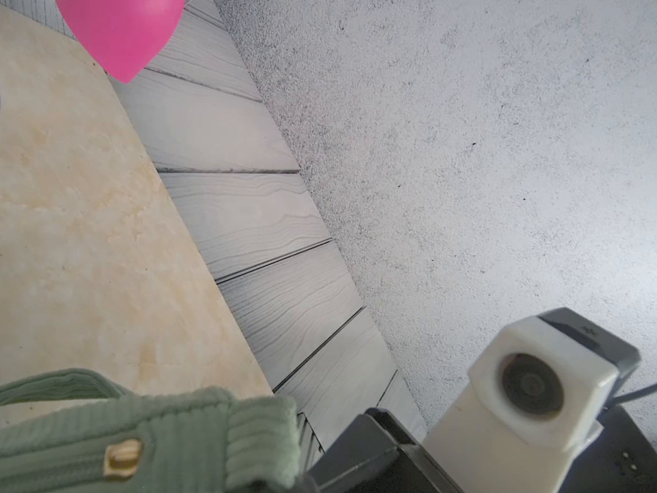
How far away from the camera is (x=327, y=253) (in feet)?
2.271

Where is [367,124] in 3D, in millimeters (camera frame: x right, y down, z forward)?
(58, -186, 660)

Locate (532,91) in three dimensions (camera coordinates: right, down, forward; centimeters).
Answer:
(29.5, -21.3, 64.0)

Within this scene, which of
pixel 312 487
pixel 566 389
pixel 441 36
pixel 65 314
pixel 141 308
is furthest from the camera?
pixel 441 36

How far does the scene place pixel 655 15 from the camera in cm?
62.1

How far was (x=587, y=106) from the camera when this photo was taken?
639 mm

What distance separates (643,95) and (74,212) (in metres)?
0.782

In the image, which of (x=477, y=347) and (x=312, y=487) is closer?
(x=312, y=487)

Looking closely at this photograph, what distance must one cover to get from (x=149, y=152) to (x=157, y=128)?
44 mm

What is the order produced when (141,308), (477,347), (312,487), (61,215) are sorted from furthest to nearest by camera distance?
1. (477,347)
2. (141,308)
3. (61,215)
4. (312,487)

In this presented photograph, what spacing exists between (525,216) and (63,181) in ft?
2.178

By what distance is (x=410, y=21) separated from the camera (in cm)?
63.4

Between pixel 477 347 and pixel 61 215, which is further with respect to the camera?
pixel 477 347

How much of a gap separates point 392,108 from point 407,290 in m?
0.285

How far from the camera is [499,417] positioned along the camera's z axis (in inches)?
5.54

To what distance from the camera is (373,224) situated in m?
0.684

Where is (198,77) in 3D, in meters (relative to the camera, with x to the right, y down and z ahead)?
(-0.227, -0.270, 0.645)

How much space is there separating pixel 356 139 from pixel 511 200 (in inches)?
10.15

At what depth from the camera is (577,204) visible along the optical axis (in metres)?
0.659

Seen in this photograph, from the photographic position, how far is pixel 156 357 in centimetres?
42.4

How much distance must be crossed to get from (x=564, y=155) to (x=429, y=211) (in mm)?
202

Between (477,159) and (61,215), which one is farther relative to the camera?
(477,159)

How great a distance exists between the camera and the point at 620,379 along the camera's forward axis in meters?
0.130
